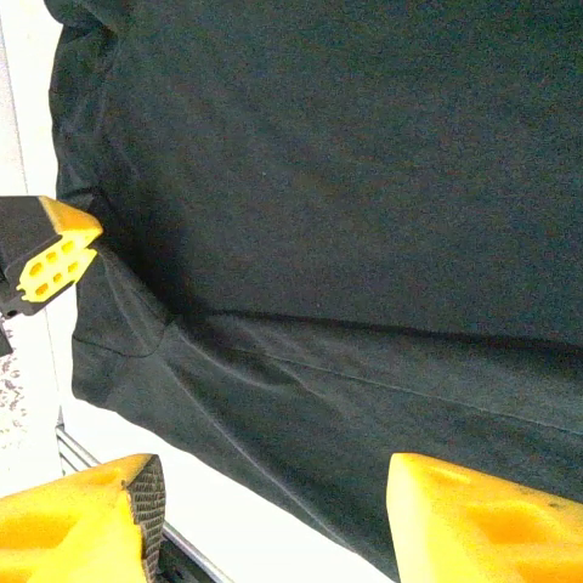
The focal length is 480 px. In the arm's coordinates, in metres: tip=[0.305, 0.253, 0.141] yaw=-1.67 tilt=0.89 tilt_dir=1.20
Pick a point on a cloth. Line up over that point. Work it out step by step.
Cloth: at (369, 243)
Where the gripper would land: (539, 340)
Error right in the picture ≈ -0.078 m
Error up in the picture ≈ 0.027 m
Picture right, in the arm's axes = (cos(yaw), sin(yaw)) = (cos(-1.67), sin(-1.67)) = (-0.099, -0.995)
Picture up, in the arm's axes = (-sin(yaw), cos(yaw)) = (0.995, -0.099)
Move = error right × picture right + error up × picture up = -0.078 × (-0.099, -0.995) + 0.027 × (0.995, -0.099) = (0.035, 0.075) m
Goal = tip + move = (0.305, 0.253) + (0.035, 0.075) = (0.340, 0.328) m
Length of the move = √(0.035² + 0.075²) = 0.083 m
Already lined up (within 0.02 m)? 0.083 ≥ 0.02, so no
